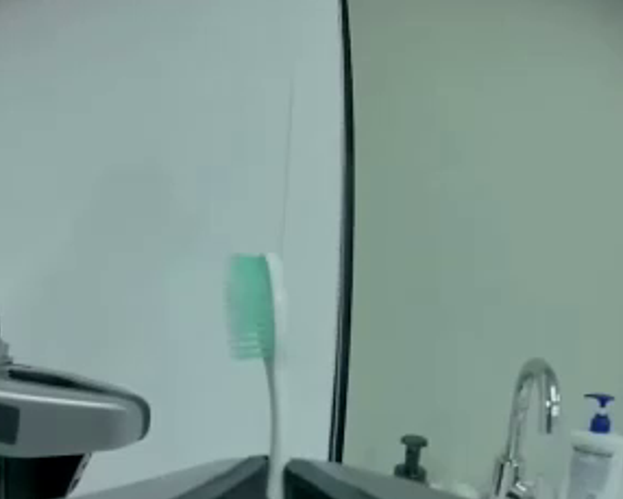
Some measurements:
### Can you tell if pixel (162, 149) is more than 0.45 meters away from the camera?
Yes.

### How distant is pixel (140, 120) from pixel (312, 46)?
0.390 meters.

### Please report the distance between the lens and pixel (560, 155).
0.742 meters.

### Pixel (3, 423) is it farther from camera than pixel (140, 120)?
No.

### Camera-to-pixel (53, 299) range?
0.560 meters.

